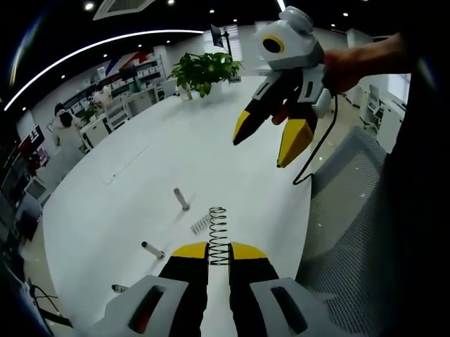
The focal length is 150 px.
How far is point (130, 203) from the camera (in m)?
0.332
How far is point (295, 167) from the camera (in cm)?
33.6
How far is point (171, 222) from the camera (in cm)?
28.0
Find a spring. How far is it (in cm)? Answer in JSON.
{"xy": [202, 224], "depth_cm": 26.6}
